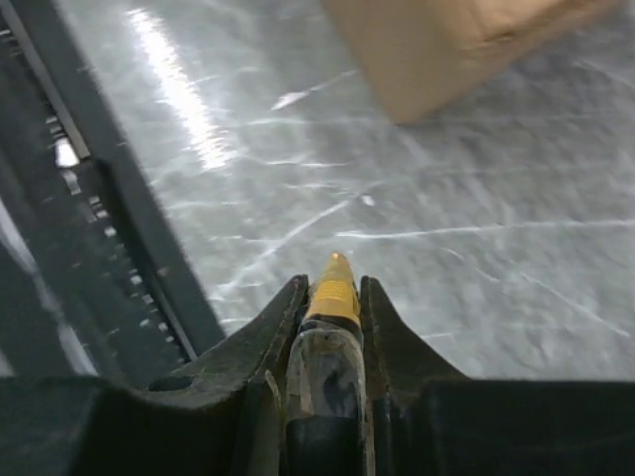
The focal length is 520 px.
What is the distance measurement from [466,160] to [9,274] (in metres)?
0.334

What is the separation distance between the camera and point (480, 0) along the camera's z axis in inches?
3.56

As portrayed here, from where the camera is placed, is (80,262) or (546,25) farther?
(80,262)

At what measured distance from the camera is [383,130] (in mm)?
351

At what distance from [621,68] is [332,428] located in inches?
13.98

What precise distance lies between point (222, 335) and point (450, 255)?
17.4cm

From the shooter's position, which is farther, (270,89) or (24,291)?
(24,291)

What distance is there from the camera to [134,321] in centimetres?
38.3

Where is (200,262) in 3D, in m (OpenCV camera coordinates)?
(-0.083, 0.018, 0.374)

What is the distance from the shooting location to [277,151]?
0.359 metres

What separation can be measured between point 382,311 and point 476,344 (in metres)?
0.280

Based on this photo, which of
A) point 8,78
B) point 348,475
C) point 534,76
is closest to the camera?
point 348,475

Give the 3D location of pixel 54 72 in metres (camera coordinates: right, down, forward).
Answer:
(-0.182, -0.115, 0.364)

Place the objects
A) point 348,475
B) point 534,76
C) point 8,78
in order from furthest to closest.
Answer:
point 8,78 > point 534,76 > point 348,475

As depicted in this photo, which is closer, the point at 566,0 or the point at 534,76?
the point at 566,0

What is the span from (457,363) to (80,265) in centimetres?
28.0

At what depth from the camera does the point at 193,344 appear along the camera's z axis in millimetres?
384

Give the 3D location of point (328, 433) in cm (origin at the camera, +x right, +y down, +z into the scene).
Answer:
(0.2, 3.1, 8.2)

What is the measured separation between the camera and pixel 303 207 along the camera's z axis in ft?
1.191

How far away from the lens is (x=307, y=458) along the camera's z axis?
0.081m

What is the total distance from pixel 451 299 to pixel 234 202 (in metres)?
0.169

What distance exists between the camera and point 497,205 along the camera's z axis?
13.89 inches

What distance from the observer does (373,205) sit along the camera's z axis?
1.178 ft
